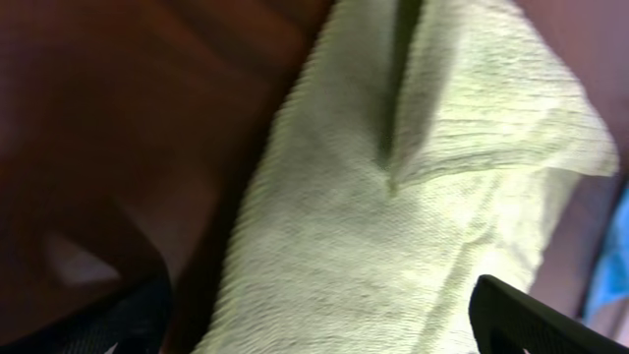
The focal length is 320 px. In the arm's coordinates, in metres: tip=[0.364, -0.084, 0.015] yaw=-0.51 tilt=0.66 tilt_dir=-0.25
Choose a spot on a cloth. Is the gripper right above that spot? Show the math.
Cloth: pixel (357, 261)
Going straight down, the gripper lands at: (269, 251)
Gap right in the image ≈ 0.044 m
Gap up in the image ≈ -0.019 m
Image right, in the arm's axes = (cos(yaw), sin(yaw)) = (cos(-0.51), sin(-0.51)) = (0.873, -0.488)
Image up, in the arm's axes = (-sin(yaw), cos(yaw)) = (0.488, 0.873)
Move = gap right × image right + gap up × image up = 0.044 × (0.873, -0.488) + (-0.019) × (0.488, 0.873) = (0.029, -0.038) m
New position = tip + move = (0.364, -0.084) + (0.029, -0.038) = (0.393, -0.122) m
Distance to move = √(0.029² + (-0.038)²) = 0.048 m
Lined up (within 0.02 m)? 0.048 ≥ 0.02, so no
